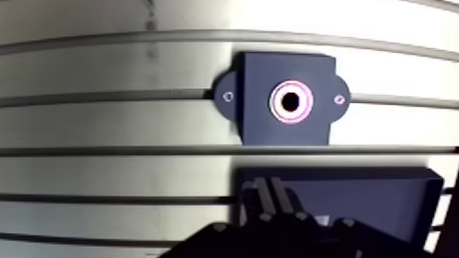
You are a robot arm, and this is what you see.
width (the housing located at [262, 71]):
7.5 cm.
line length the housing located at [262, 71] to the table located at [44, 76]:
18.7 cm.
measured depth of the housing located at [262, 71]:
26.6 cm.
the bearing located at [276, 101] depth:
27.3 cm.
